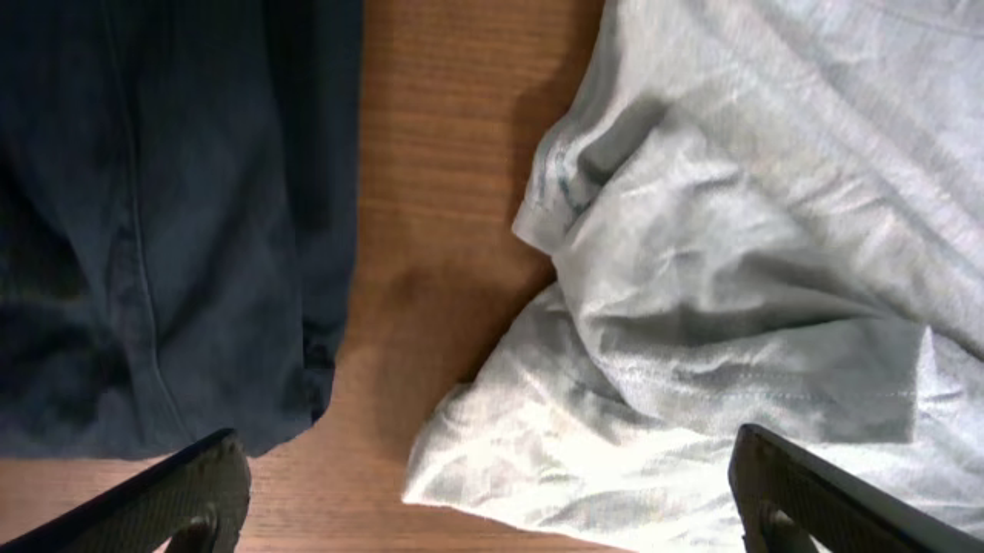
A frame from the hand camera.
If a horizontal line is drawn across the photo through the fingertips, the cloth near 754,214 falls above it.
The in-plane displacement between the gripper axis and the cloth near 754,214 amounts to 9 cm to the right and 2 cm up.
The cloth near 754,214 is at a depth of 17 cm.
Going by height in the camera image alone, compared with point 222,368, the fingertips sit lower.
